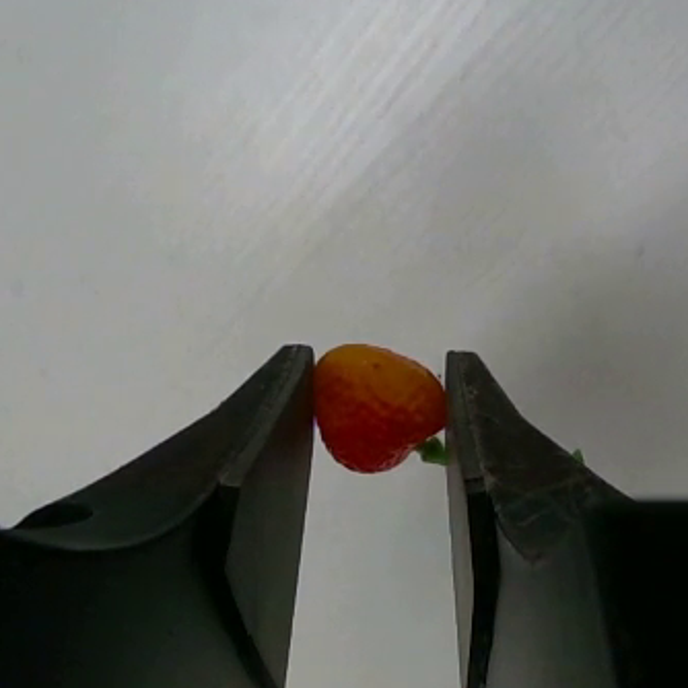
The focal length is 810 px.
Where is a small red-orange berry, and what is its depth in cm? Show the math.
Position in the image: (377, 406)
Opposite edges: (381, 347), (381, 472)
Apparent span = 472 - 347 = 125 px
Physical span ≈ 2.3 cm
Distance from the camera = focal length × physical span / apparent span = 810 × 2.3 / 125 = 14.9 cm
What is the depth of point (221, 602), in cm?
7.7
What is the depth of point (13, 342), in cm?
33.0
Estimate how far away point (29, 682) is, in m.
0.046
